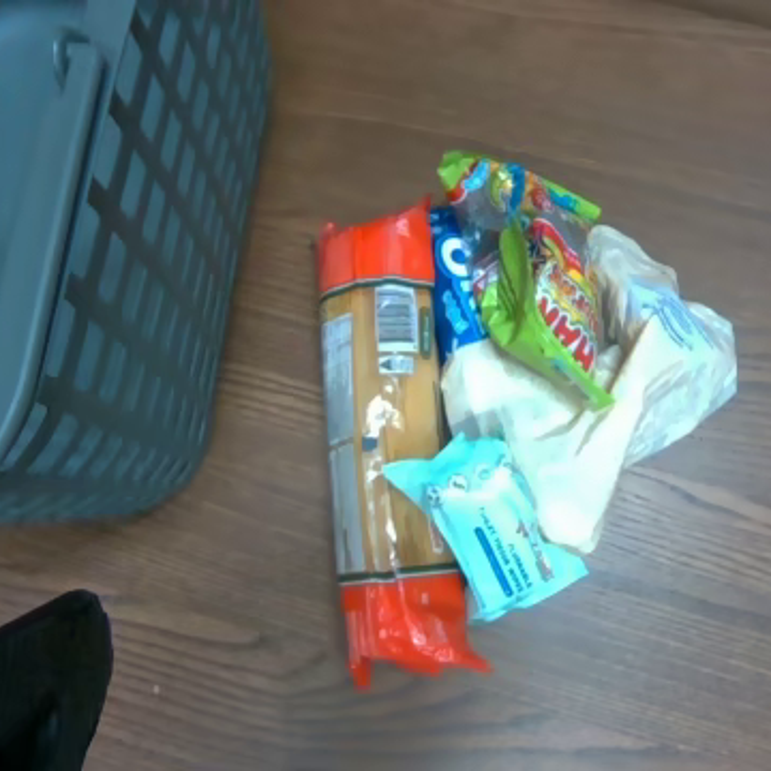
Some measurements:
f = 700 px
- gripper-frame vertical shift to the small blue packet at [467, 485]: down 15 cm
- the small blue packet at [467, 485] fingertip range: 30 cm
